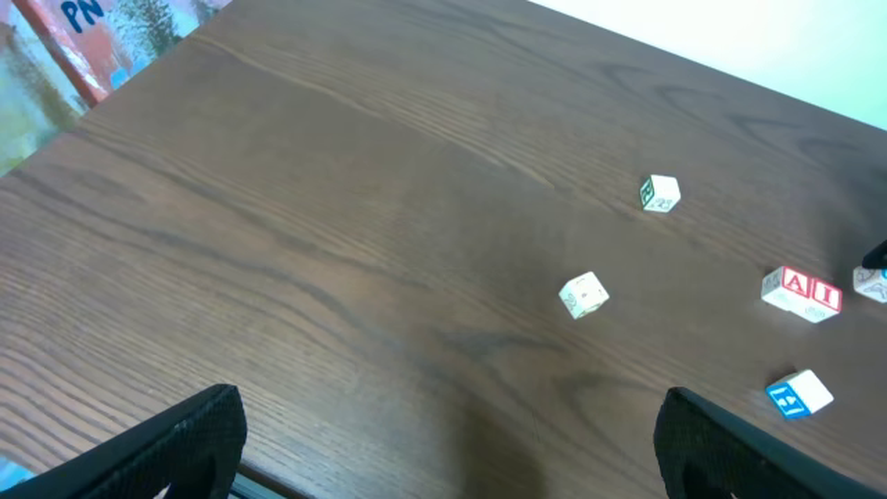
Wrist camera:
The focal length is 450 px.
Does the white cube near column 584, row 295 measure wider than 7 cm across?
nope

What's the range from the camera to the white cube near column 584, row 295?
42.6 cm

